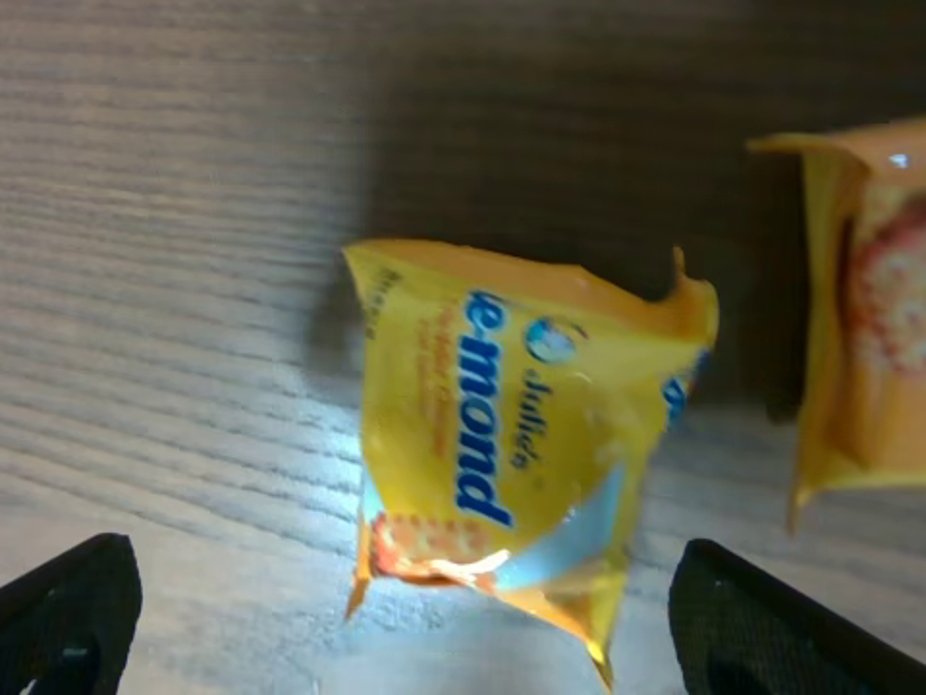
How far in front of the end effector tip, along its axis, is the crinkled yellow snack packet at 531,367? Roughly is fine. Say it as you would aloud. nine millimetres
How should I move — left/right, up/down — so the gripper aims at the crinkled yellow snack packet at 531,367? Roughly is fine. Say it as you would aloud. right: nineteen millimetres and up: thirty millimetres
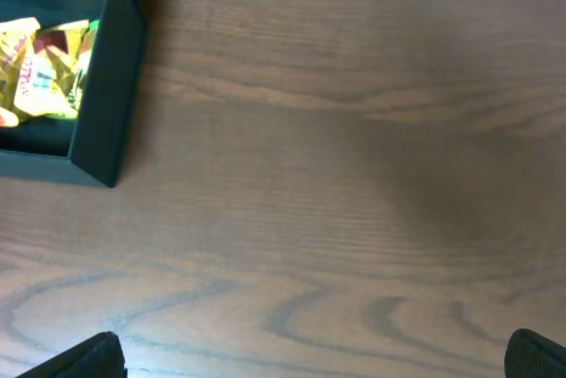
How far in front of the end effector tip, along its axis, is the yellow crinkly snack packet at 5,37? Roughly is fine. Say it as you would aloud. three hundred eight millimetres
How should I move — left/right, up/down — so the gripper aims at the yellow crinkly snack packet at 5,37? Roughly is fine. Say it as you would aloud. left: two hundred seventy-two millimetres and up: seventy-three millimetres
